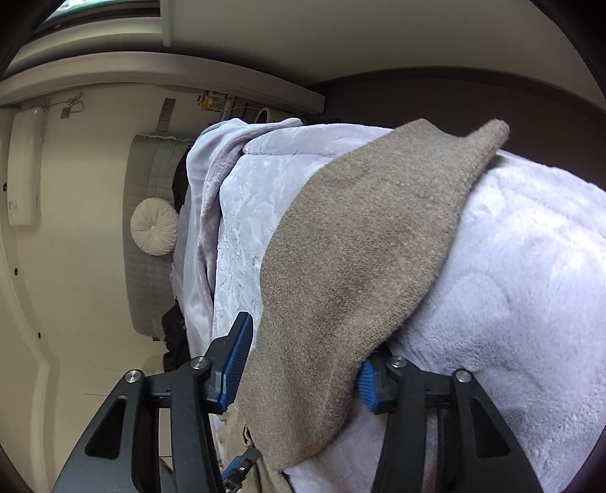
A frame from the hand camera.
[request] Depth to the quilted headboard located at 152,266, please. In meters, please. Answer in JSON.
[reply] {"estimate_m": 1.468}
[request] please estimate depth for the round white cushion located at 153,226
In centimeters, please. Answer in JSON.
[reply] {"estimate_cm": 124.4}
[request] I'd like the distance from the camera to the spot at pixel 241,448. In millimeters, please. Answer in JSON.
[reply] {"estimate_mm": 311}
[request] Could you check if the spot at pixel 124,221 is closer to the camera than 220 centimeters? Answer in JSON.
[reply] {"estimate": true}
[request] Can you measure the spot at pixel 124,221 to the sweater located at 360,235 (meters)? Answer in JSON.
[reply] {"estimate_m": 1.719}
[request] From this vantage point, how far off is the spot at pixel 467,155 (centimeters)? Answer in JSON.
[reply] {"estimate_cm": 7.4}
